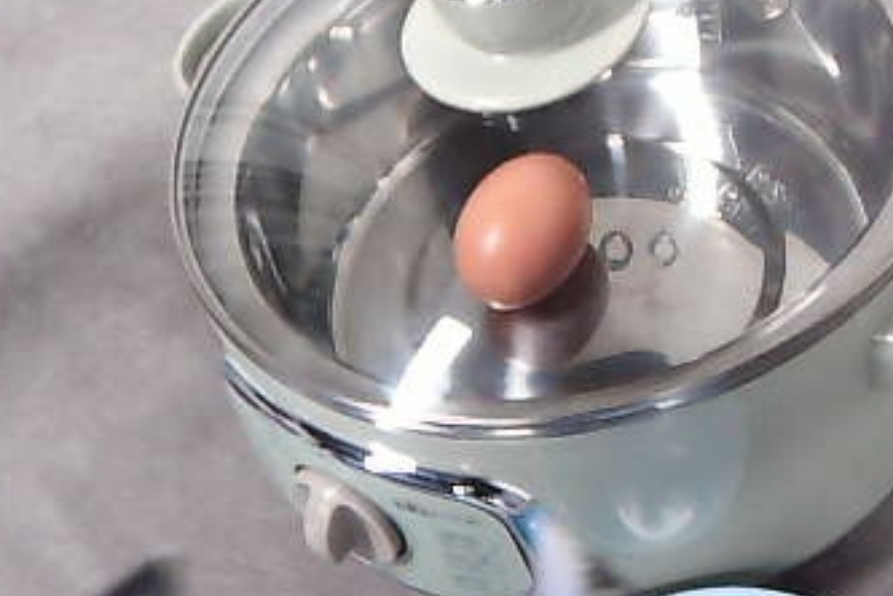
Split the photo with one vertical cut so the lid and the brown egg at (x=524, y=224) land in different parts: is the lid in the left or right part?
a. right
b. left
a
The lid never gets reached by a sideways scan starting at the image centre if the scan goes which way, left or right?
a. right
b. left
b
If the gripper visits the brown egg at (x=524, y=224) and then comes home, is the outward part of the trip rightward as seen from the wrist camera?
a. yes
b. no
a
